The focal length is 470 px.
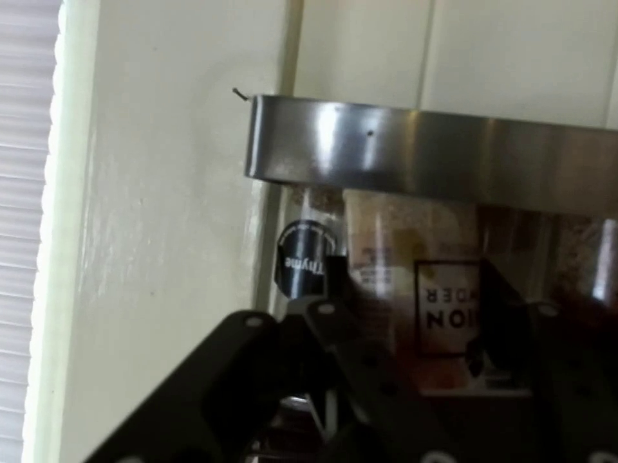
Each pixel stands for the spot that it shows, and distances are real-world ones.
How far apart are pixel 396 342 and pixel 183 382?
6.9 cm

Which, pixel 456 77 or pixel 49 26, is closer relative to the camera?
pixel 456 77

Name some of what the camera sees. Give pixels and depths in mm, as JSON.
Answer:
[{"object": "onion powder jar", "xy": [450, 308], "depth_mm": 143}, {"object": "thyme jar", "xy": [301, 261], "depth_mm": 180}]

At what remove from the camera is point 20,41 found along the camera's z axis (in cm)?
33.5

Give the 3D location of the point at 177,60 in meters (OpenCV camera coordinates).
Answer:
(-0.058, -0.076, 0.212)

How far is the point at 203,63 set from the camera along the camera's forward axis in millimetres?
210

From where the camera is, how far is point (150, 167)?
215mm

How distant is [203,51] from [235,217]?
0.244 ft

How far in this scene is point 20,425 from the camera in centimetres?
35.0

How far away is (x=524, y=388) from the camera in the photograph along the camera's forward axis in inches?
4.20

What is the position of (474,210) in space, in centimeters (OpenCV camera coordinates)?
(5.2, -0.7, 14.7)

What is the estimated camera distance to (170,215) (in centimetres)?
21.6

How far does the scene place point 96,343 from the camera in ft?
0.737

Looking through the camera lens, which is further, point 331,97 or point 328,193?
point 331,97

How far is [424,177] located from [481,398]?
6.3 centimetres

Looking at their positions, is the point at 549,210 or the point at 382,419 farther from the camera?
the point at 549,210

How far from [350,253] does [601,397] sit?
0.079 meters

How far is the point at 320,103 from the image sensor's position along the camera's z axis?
0.137 m
